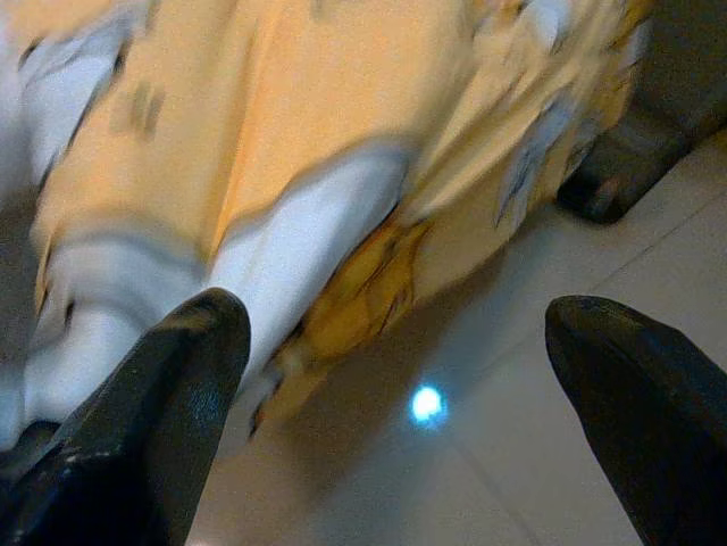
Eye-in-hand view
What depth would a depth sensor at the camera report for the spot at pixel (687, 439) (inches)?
2.5 in from the camera.
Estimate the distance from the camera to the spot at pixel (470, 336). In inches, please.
35.9 in or so.
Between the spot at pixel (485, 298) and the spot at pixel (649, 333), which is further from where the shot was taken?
The spot at pixel (485, 298) is the farther one.
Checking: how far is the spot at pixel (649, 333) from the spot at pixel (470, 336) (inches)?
33.9 in or so.
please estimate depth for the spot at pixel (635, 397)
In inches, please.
The camera is 2.9 in from the spot at pixel (635, 397).
